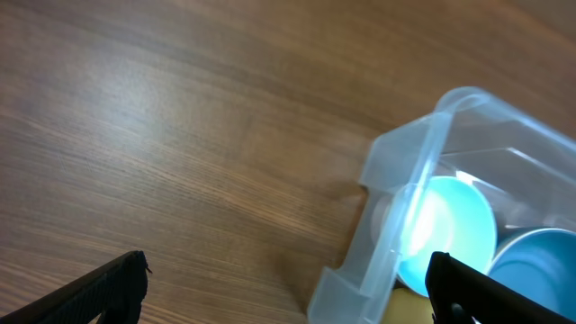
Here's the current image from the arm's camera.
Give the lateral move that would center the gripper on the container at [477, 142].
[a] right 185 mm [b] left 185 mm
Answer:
a
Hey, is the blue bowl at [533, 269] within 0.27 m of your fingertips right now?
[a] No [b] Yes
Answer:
a
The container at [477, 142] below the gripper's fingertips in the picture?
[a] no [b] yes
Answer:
a
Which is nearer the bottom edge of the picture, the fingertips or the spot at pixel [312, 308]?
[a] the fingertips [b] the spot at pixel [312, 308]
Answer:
b
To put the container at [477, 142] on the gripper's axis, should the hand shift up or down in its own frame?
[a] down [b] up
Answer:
a
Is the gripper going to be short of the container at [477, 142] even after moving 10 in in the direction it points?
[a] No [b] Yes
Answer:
a
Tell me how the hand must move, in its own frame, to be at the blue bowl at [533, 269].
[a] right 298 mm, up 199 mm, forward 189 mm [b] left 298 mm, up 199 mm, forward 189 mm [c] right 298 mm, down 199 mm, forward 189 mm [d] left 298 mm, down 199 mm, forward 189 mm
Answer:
c
